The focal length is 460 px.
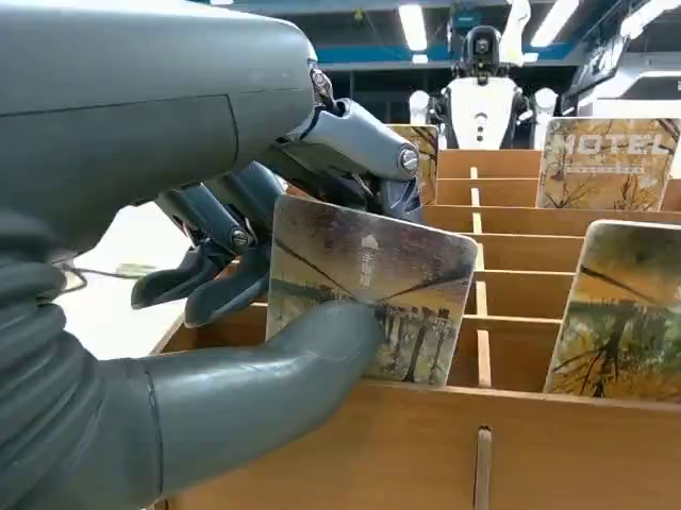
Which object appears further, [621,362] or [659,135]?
[659,135]

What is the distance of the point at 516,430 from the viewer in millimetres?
122

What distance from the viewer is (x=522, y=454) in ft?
0.405

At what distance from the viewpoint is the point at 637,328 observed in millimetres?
123

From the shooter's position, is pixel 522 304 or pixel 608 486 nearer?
pixel 608 486

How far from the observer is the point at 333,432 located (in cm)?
13.5

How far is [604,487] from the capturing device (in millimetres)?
121

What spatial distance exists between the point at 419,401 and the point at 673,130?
168 millimetres

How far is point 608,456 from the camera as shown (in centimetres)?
11.8

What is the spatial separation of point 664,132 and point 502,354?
0.428 feet

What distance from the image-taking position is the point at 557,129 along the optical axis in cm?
19.8

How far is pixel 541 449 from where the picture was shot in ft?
0.401

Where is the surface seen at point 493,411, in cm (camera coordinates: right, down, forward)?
(4.2, 4.4, 12.2)

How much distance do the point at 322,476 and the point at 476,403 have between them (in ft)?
0.174

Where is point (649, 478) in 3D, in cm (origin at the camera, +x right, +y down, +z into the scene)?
(8.5, 6.2, 11.7)

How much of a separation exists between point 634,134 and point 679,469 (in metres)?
0.142

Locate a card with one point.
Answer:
(367, 293)
